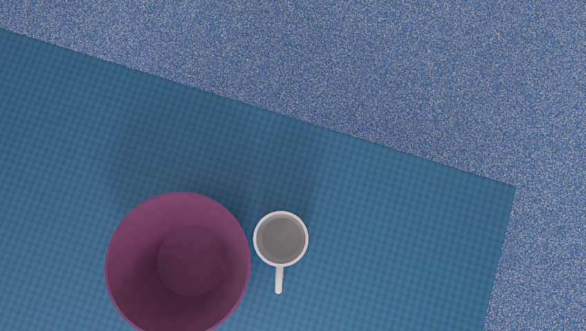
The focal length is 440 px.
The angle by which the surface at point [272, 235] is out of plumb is 90 deg.
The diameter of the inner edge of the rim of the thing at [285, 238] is 70 millimetres.
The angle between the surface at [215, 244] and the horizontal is 0 deg.
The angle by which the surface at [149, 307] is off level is 66 deg.
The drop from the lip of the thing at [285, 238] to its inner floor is 83 millimetres.
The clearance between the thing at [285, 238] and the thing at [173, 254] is 9 millimetres.
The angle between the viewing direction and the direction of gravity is 9 deg.
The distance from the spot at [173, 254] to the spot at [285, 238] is 179 millimetres.
